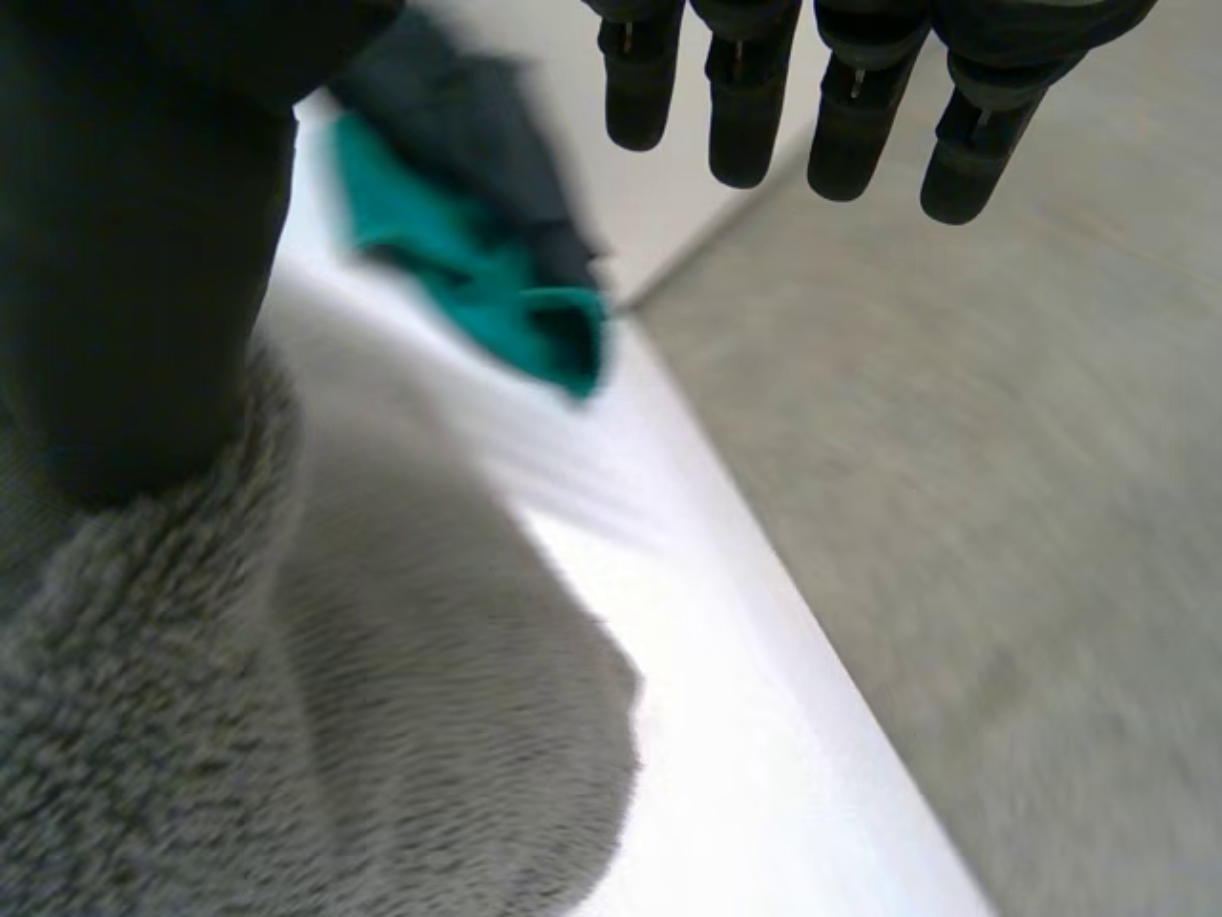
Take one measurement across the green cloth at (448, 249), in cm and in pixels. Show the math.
Real size ≈ 21.3 cm
Opposite edges: (339, 164), (601, 368)
Size in the image = √((601 − 339)² + (368 − 164)²) = 332 px
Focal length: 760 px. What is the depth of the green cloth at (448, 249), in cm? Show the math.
Depth = focal length × real size / size in the image = 760 × 21.3 / 332 = 48.8 cm
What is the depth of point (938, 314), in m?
0.73
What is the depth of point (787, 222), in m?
0.88
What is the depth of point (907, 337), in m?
0.74
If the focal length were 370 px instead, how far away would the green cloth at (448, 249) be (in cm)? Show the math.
Depth = focal length × real size / size in the image = 370 × 21.3 / 332 = 23.7 cm
